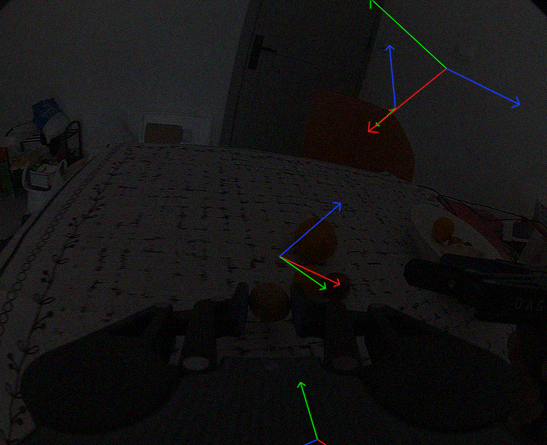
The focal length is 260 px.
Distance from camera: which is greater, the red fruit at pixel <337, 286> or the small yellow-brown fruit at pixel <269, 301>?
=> The red fruit
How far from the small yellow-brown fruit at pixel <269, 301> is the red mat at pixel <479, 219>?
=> 73.5 cm
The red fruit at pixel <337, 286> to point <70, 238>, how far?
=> 24.1 cm
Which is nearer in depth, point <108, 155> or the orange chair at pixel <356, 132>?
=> Point <108, 155>
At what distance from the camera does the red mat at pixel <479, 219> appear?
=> 55.1 cm
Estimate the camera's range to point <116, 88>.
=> 121.2 cm
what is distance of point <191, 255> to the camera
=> 20.4 cm
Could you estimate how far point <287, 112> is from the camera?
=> 156.6 cm
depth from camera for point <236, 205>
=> 28.7 cm
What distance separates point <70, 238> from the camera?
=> 18.0 cm
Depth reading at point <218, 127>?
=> 154.3 cm
